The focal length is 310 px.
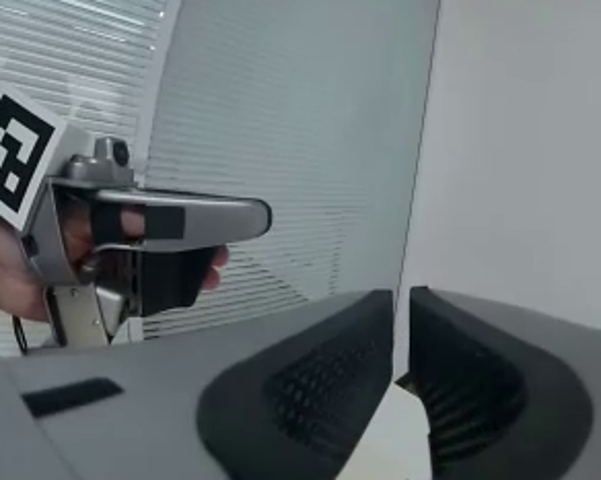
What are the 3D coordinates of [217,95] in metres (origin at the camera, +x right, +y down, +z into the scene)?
(-0.233, -0.357, 0.773)

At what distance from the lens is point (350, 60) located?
948mm

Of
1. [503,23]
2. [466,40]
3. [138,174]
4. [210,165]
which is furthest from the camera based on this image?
[466,40]

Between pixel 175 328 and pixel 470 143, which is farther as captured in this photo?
pixel 470 143

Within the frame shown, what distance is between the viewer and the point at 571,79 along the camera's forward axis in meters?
0.85

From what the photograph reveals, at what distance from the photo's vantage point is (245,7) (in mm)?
706

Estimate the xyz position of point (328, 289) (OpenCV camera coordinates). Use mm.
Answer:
(103, 191, 1251)

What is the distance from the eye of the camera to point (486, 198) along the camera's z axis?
4.143 feet

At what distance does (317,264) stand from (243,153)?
0.50 meters

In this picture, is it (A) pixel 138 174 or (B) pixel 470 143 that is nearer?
(A) pixel 138 174

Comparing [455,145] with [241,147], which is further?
[455,145]

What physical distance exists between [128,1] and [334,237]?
96.3 centimetres

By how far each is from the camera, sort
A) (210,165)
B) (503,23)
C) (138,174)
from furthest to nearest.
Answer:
(503,23)
(210,165)
(138,174)

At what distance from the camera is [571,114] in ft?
2.90

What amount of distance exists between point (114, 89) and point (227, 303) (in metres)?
0.66

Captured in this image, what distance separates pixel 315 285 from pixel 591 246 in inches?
43.09

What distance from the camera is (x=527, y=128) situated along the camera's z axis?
1055mm

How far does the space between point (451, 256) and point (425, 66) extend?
94.2 centimetres

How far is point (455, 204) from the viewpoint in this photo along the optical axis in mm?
1399

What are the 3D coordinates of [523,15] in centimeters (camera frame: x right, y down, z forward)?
(102.8, -103.2, 94.8)

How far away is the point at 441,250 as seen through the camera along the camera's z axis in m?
1.49

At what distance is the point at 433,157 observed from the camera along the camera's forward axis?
1.34 m

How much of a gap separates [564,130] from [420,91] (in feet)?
2.22
